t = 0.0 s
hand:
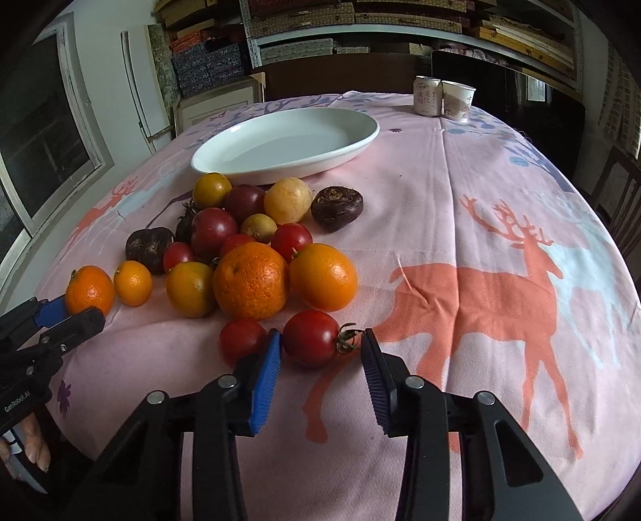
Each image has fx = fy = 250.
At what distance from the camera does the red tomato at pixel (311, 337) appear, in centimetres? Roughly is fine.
11 centimeters
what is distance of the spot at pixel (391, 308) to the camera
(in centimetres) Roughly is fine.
14 centimeters
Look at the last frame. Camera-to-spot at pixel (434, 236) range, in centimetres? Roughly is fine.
18 centimeters
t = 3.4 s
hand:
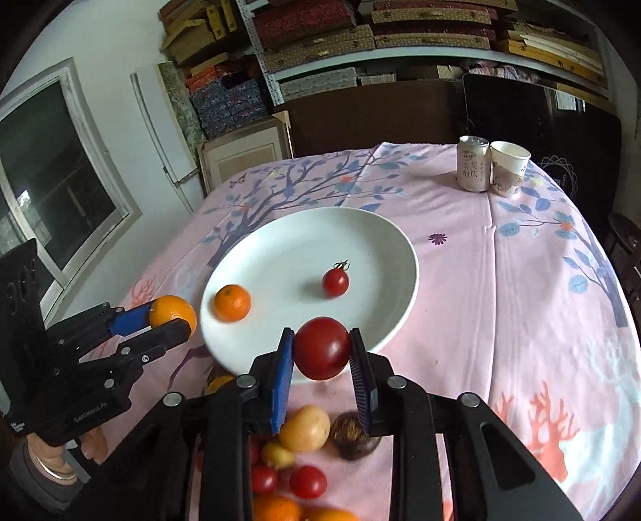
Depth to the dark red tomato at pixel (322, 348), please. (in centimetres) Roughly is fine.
11 centimeters
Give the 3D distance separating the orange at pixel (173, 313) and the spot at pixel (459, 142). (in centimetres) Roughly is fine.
46 centimeters
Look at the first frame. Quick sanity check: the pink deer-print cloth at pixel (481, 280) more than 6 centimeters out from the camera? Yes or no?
yes
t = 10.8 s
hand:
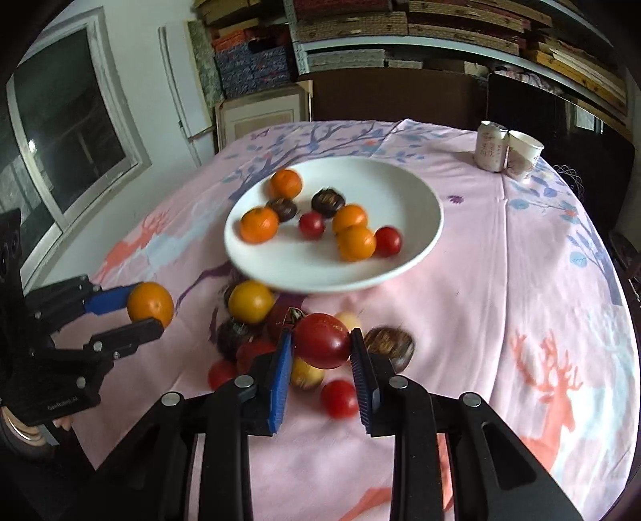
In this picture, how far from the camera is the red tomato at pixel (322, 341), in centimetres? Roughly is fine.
11 centimeters
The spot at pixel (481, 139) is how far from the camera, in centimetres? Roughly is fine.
34 centimeters
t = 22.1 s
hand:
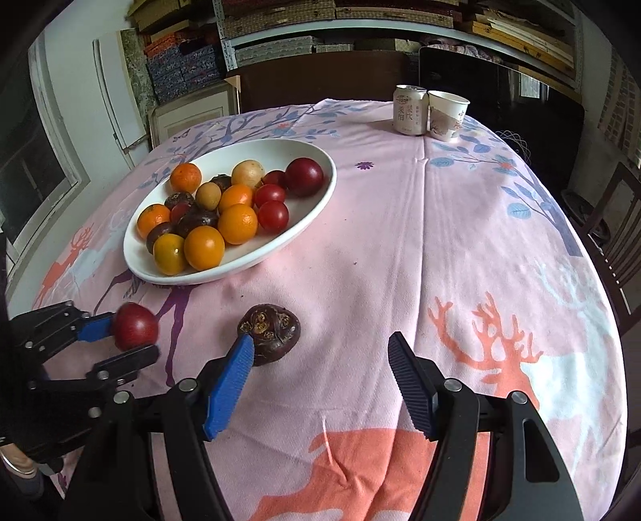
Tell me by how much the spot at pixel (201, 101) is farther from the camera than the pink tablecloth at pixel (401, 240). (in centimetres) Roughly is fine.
74 centimeters
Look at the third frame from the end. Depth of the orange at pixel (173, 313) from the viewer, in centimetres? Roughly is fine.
15 centimeters
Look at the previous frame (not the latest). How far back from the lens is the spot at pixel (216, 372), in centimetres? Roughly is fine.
17 centimeters
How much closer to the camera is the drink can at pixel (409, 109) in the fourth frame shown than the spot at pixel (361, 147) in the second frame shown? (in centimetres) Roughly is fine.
75 centimeters
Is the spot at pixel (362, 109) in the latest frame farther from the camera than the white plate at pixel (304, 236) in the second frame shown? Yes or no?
yes
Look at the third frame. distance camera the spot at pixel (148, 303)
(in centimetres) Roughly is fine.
13 centimeters
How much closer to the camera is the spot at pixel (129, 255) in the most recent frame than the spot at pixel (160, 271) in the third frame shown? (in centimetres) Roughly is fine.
10 centimeters
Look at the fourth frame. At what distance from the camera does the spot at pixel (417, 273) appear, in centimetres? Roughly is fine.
19 centimeters
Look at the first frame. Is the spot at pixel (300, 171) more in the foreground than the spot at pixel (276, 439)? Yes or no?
no
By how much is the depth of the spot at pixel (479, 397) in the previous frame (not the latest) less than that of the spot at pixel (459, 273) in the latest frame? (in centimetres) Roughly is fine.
12 centimeters
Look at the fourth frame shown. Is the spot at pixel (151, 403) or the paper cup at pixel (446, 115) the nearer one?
the spot at pixel (151, 403)
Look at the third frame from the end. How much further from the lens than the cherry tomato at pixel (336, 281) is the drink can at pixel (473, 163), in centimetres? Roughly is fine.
6 centimeters
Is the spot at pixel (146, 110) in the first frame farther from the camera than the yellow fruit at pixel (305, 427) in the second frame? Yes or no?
yes
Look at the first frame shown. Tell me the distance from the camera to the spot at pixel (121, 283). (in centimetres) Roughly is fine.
15 centimeters
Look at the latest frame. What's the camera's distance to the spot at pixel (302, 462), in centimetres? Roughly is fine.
11 centimeters
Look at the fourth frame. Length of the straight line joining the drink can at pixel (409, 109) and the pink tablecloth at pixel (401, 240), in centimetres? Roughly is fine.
29 centimeters
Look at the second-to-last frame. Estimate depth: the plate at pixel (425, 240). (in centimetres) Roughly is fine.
23 centimeters
